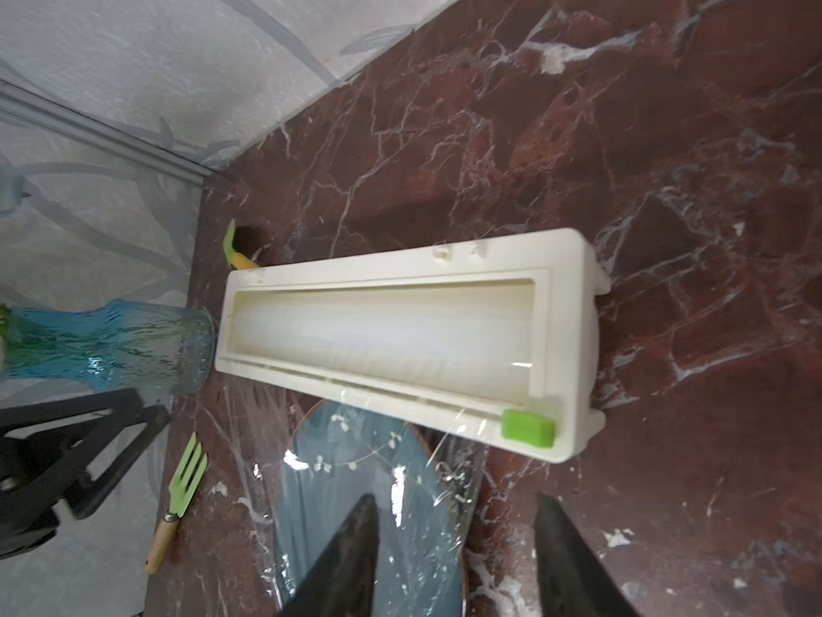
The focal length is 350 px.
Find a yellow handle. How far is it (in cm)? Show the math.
Position in the image: (168, 525)
Opposite edges: (151, 574), (171, 514)
Size in the image = √((171 − 151)² + (574 − 514)²) = 63 px
True size ≈ 8.7 cm
Distance = focal length × true size / size in the image = 350 × 8.7 / 63 = 48.3 cm
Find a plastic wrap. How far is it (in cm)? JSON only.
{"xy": [325, 453], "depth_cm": 32.0}
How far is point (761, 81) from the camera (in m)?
0.180
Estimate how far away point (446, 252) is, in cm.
18.4
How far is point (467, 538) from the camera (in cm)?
24.2
